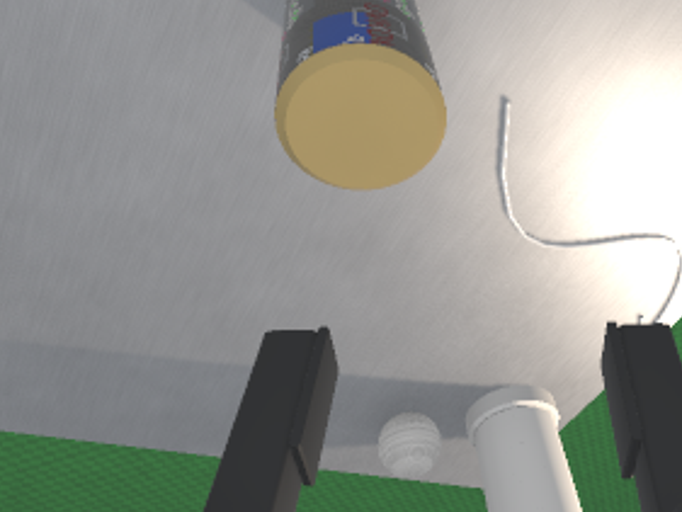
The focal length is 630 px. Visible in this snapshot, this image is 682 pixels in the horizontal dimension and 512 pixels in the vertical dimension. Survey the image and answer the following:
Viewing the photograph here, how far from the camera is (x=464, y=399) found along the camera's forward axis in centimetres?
59.0

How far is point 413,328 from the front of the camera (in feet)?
1.700

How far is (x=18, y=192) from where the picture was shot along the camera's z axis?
0.421 meters

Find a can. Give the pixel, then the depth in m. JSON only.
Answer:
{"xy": [355, 71], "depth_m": 0.233}

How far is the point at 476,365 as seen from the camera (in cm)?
55.6

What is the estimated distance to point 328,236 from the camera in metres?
0.449

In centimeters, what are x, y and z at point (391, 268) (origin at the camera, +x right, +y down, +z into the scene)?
(3.9, 0.9, 47.1)

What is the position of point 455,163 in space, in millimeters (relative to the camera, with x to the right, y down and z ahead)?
(75, -60, 408)

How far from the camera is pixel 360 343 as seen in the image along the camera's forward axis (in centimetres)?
52.7

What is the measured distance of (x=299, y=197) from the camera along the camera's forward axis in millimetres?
426

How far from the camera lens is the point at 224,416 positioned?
0.584 meters

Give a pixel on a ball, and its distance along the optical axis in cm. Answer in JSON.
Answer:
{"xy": [408, 445], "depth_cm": 55.5}
